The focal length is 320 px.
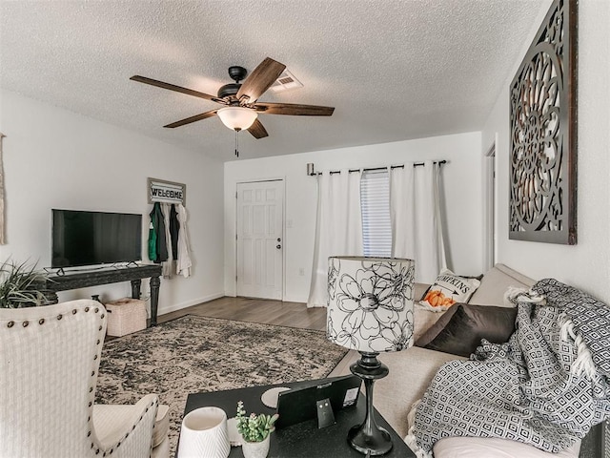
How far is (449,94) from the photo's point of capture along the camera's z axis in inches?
117

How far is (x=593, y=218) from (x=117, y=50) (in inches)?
111

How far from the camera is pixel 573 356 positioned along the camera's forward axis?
3.00 feet

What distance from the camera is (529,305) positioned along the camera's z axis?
1287 millimetres

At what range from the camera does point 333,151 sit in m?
4.97

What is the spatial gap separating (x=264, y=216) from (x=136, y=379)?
3397mm

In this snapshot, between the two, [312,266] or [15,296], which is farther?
[312,266]

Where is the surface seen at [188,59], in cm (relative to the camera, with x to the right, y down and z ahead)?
(-84, -122, 232)

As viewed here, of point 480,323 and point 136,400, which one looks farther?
point 136,400

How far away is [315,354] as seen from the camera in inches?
117

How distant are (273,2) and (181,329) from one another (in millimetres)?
3295

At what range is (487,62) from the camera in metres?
2.38

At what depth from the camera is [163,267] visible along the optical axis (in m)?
4.45

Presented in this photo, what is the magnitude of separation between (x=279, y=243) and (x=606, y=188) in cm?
457

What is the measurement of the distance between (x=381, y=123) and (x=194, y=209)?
308cm

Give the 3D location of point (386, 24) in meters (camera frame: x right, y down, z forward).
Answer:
(0.49, -1.23, 1.95)

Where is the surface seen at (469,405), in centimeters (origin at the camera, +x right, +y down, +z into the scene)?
(55, 59, 108)

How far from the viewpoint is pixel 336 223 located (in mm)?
4832

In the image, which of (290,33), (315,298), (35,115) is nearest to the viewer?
(290,33)

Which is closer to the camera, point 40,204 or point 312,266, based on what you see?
point 40,204

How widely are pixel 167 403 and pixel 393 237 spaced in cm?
329

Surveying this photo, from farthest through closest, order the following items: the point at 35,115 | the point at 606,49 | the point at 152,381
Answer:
the point at 35,115, the point at 152,381, the point at 606,49

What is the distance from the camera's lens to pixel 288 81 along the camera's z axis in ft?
8.72
